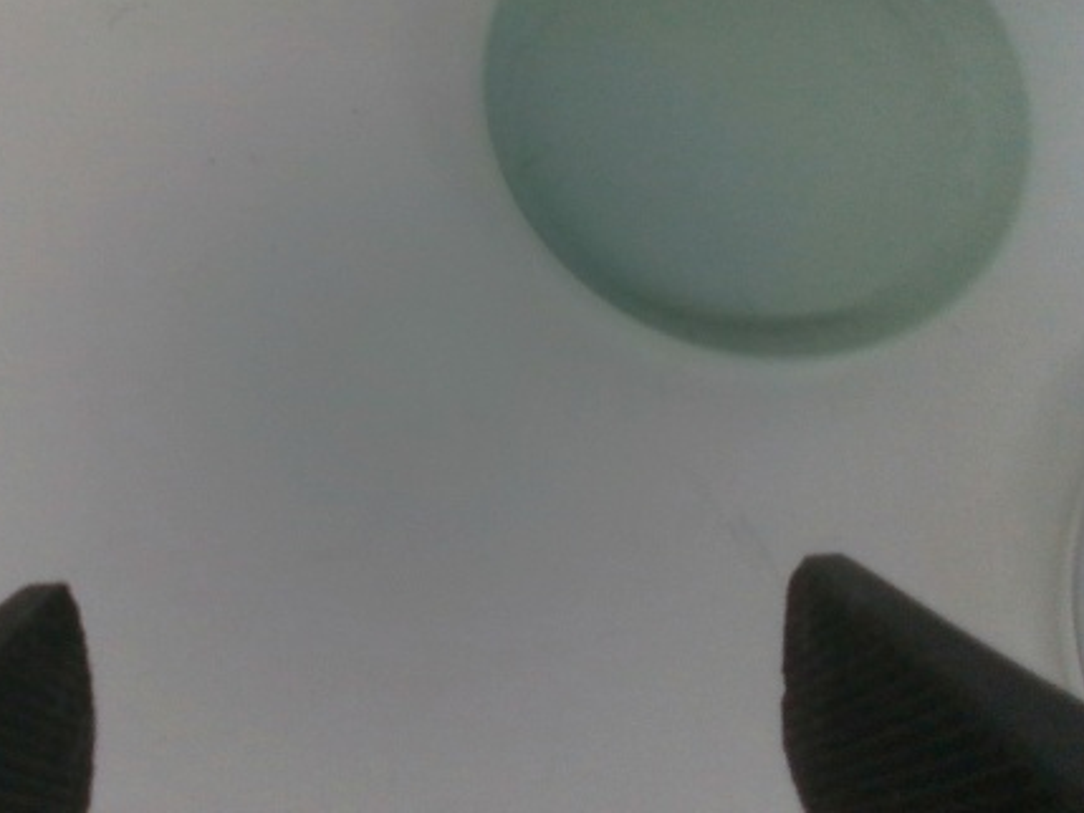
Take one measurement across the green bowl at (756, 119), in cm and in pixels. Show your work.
Physical size ~ 18.9 cm
Edges: (491, 130), (1027, 130)
Size in the image = 1027 - 491 = 536 px
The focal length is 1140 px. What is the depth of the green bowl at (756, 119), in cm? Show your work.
Distance from the camera = focal length * physical size / size in the image = 1140 * 18.9 / 536 = 40.2 cm
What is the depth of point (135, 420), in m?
0.366
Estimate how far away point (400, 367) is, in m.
0.375
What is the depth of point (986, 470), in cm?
37.0
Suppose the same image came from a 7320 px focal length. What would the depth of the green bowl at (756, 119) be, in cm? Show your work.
Distance from the camera = focal length * physical size / size in the image = 7320 * 18.9 / 536 = 258.1 cm
